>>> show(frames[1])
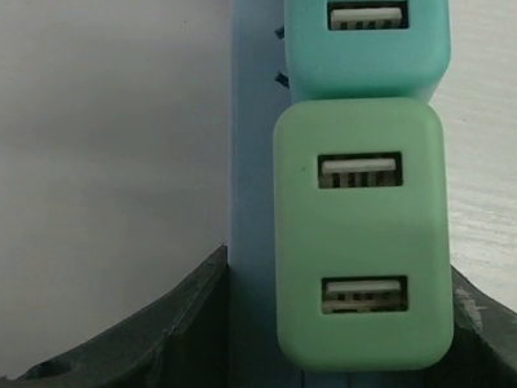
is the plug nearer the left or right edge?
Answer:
Right.
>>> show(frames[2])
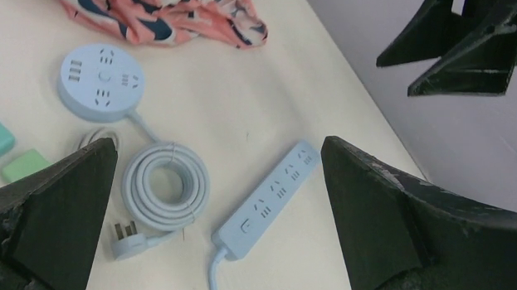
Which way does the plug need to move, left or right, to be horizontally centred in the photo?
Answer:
Right.
